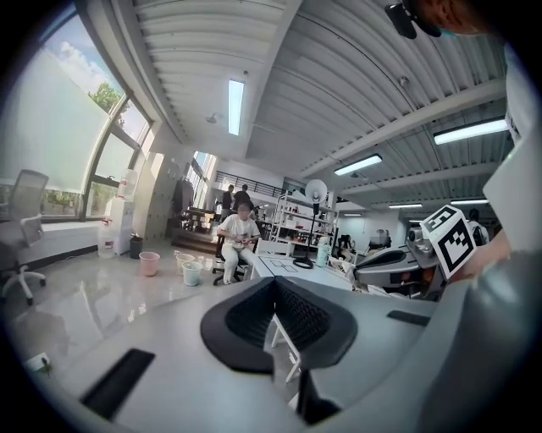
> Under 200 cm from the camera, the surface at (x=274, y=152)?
Nope.
